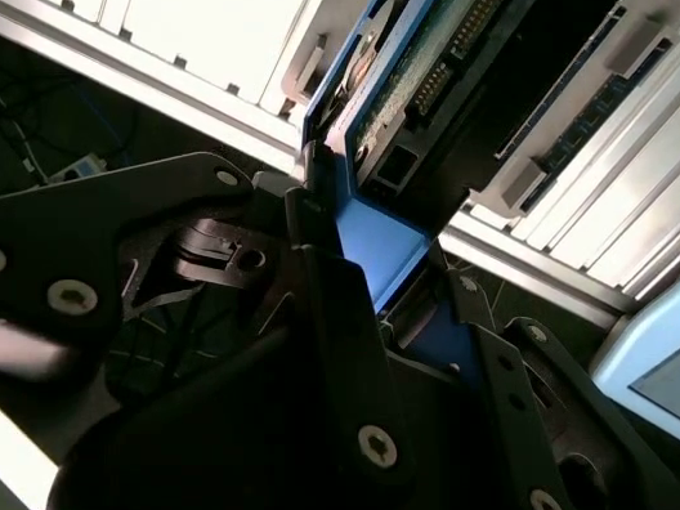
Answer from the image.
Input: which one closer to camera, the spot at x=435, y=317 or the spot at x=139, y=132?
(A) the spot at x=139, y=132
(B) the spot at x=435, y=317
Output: (B) the spot at x=435, y=317
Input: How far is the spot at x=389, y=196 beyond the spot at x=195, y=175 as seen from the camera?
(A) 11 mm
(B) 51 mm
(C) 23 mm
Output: (C) 23 mm
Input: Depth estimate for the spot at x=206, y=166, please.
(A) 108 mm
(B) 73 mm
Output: (A) 108 mm
